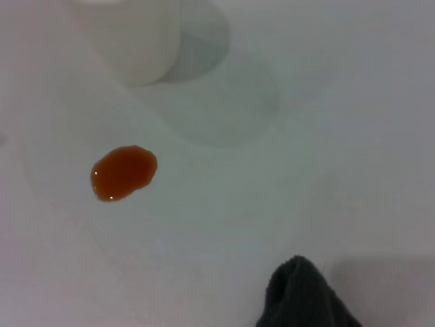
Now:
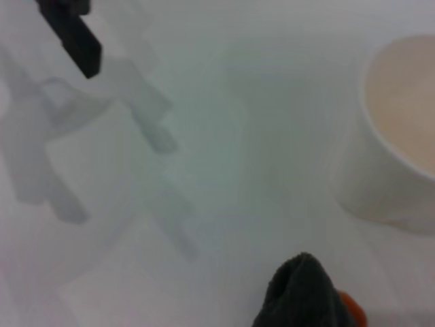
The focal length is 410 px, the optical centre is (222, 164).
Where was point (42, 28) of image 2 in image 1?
out of view
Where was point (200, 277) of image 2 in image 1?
[12, 188]
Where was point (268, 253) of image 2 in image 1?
[69, 147]
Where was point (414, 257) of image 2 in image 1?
[196, 104]
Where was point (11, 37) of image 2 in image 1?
out of view
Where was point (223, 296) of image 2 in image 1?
[36, 195]
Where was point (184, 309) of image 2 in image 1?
[3, 218]
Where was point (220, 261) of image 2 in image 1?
[27, 170]
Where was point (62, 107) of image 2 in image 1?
out of view
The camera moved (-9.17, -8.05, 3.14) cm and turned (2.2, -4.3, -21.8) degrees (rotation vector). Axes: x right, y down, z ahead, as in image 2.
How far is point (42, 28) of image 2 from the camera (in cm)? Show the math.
Same point in image 1: out of view, so can't triangulate
Depth ≈ 27.7 cm
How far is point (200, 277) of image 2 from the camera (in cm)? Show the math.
Same point in image 1: (12, 188)
Lens distortion: small
Corrected for the turn = (12, 188) rotated by (-2.2, 4.3, 21.8) degrees = (52, 131)
Parallax in x = 52 − 200 = -148 px
Pixels from centre = 52 − 222 = -170 px
Depth = (focal length × move right − pixels from centre × move ahead) ÷ parallax = (410 × (-9.17) − (-170) × 3.14) ÷ (-148) = (-3759.7 − (-533.8)) ÷ (-148) = -3225.9 ÷ (-148) = 21.8 cm
